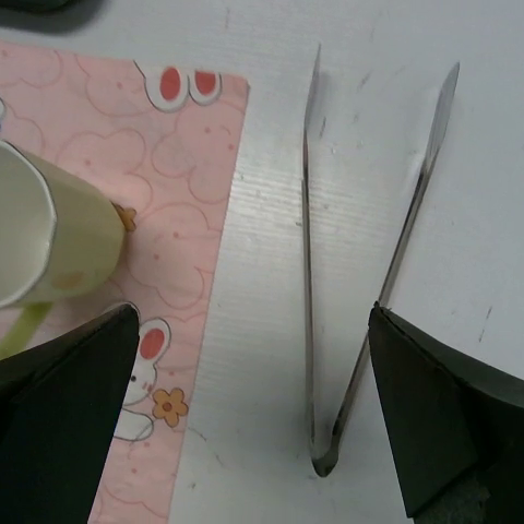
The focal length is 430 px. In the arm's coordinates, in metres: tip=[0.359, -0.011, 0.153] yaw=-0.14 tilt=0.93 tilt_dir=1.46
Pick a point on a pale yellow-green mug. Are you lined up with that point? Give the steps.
Pale yellow-green mug: pixel (20, 234)
Going straight down, the gripper lands at: (270, 301)
Offset right in the image: about -0.141 m
Offset up in the image: about 0.039 m
Image right, in the arm's axes = (cos(yaw), sin(yaw)) = (cos(-0.14), sin(-0.14)) = (0.990, -0.140)
Image up, in the arm's axes = (-sin(yaw), cos(yaw)) = (0.140, 0.990)
Move = offset right * image right + offset up * image up = -0.141 * (0.990, -0.140) + 0.039 * (0.140, 0.990) = (-0.134, 0.058) m
Target = tip + move = (0.359, -0.011) + (-0.134, 0.058) = (0.225, 0.047) m
Length of the move = sqrt((-0.134)^2 + 0.058^2) = 0.146 m
Lined up (within 0.02 m)? 0.146 >= 0.02, so no
